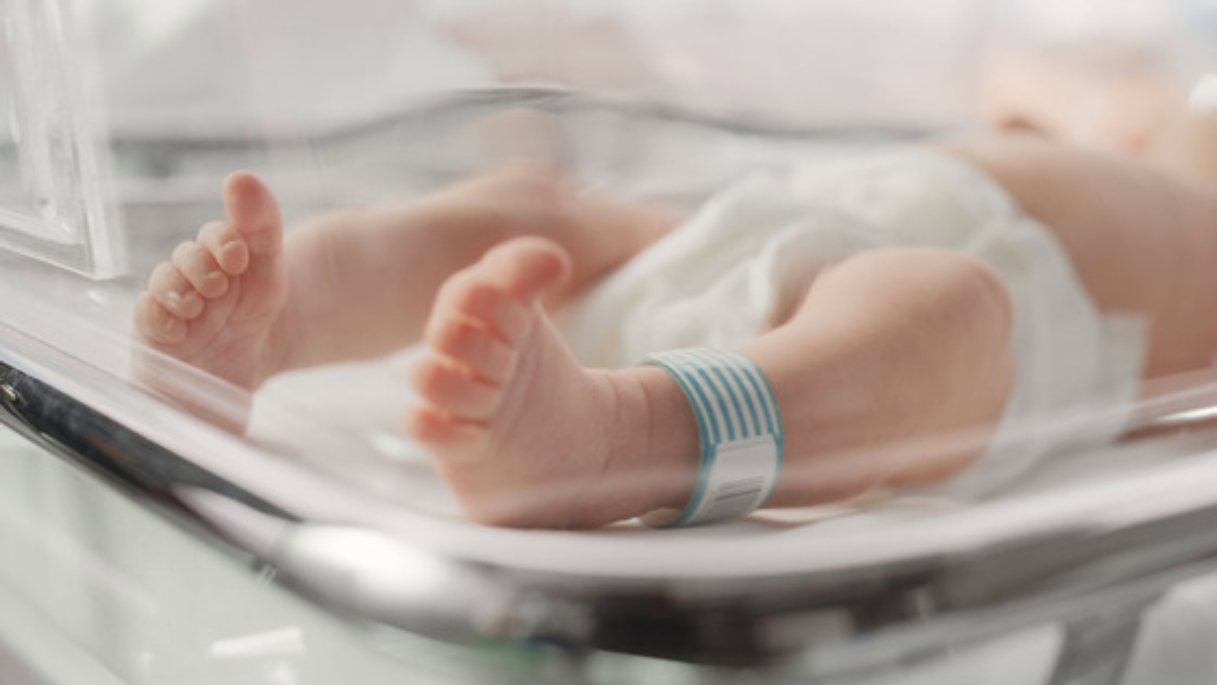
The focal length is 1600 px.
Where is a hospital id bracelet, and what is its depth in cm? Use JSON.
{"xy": [724, 436], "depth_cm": 40.0}
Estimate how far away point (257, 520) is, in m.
0.336
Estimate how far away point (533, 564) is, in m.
0.317
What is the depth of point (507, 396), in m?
0.364
